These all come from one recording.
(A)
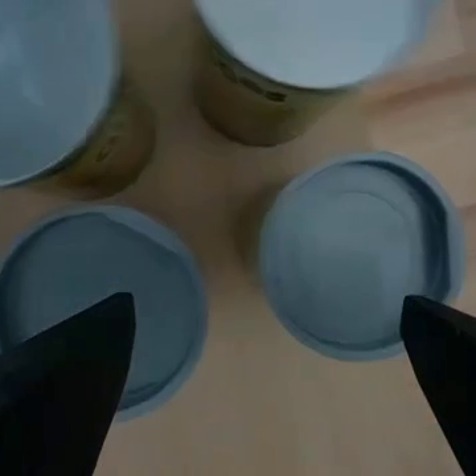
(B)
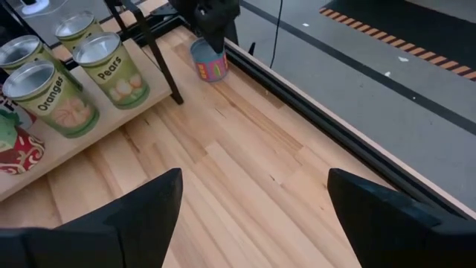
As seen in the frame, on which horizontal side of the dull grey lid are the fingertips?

right

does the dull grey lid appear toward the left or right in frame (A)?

right

